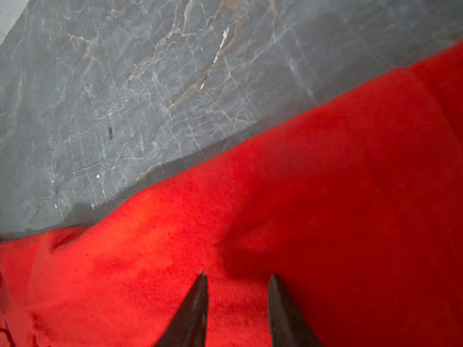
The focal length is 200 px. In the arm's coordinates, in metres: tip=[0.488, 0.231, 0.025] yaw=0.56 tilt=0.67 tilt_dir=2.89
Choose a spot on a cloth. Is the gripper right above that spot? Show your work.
Cloth: at (375, 202)
Spot straight below the gripper: (243, 277)
Error right in the image ≈ 0.055 m
Error up in the image ≈ 0.040 m
Image right, in the arm's axes = (cos(yaw), sin(yaw)) = (cos(0.56), sin(0.56)) = (0.847, 0.531)
Image up, in the arm's axes = (-sin(yaw), cos(yaw)) = (-0.531, 0.847)
Move = error right × image right + error up × image up = 0.055 × (0.847, 0.531) + 0.040 × (-0.531, 0.847) = (0.025, 0.063) m
Target = tip + move = (0.488, 0.231) + (0.025, 0.063) = (0.513, 0.294) m
Length of the move = √(0.025² + 0.063²) = 0.068 m
Lined up (within 0.02 m)? 0.068 ≥ 0.02, so no
